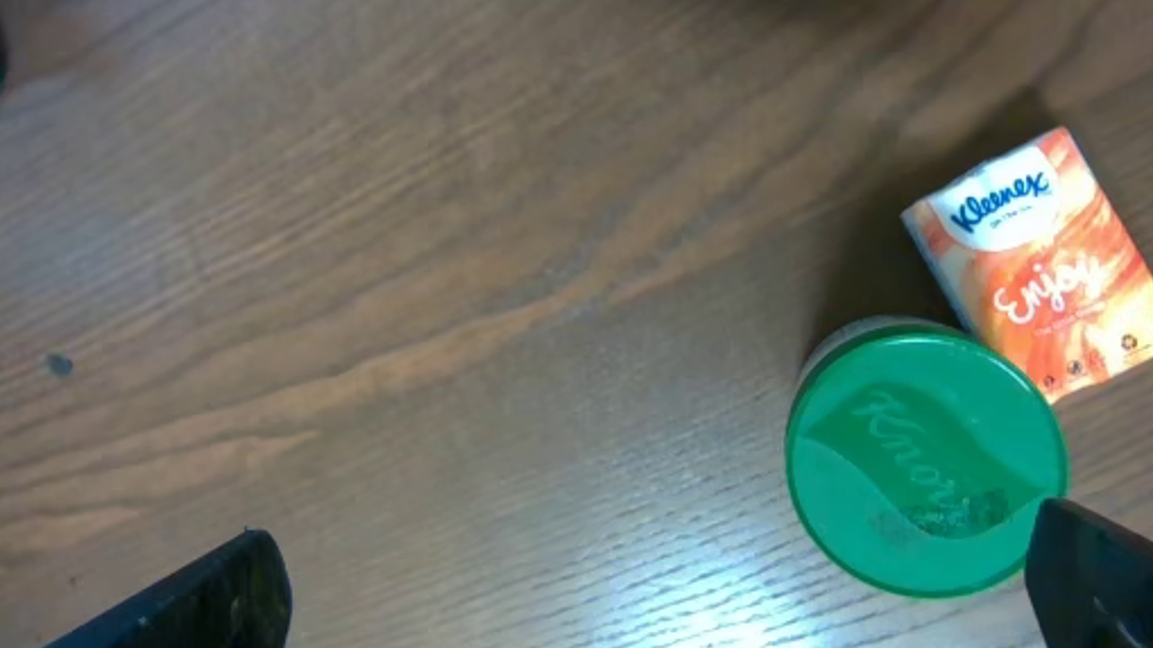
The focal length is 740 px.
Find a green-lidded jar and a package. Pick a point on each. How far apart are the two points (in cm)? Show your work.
Green-lidded jar: at (925, 438), depth: about 17.6 cm
Package: at (1020, 236), depth: about 21.6 cm
Difference in the image plane: about 6.8 cm
Depth difference = 21.6 - 17.6 = 4.0 cm
Distance = sqrt(difference in the image plane^2 + depth difference^2) = sqrt(6.8^2 + 4.0^2) = 7.9 cm
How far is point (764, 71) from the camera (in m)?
0.265
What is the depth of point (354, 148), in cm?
30.8
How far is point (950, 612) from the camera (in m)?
0.255
